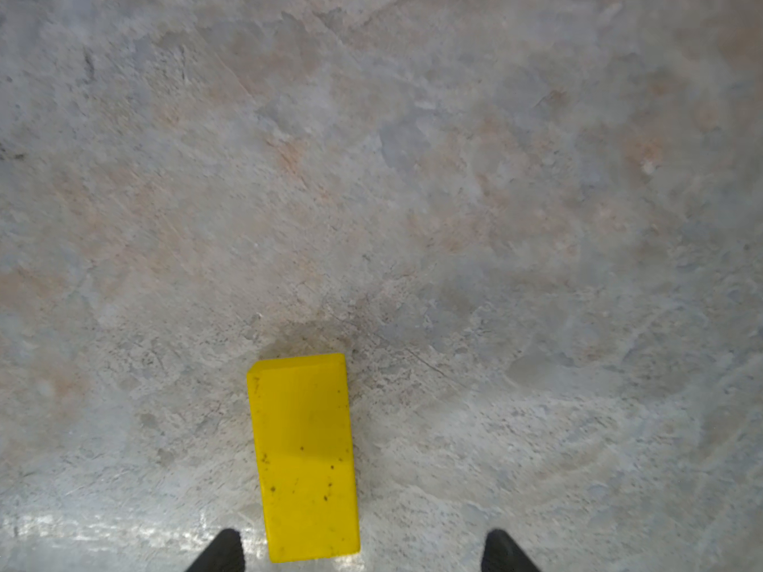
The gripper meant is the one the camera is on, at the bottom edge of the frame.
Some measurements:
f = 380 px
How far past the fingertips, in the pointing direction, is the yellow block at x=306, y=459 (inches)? 1.2
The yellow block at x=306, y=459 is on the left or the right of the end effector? left
